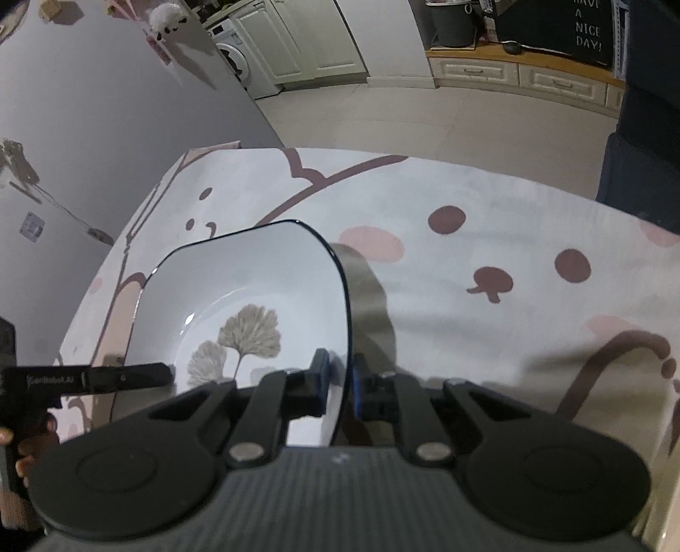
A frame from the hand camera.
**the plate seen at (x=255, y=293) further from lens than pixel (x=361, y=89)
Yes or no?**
no

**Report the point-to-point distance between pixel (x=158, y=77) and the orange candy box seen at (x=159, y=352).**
can't see any orange candy box

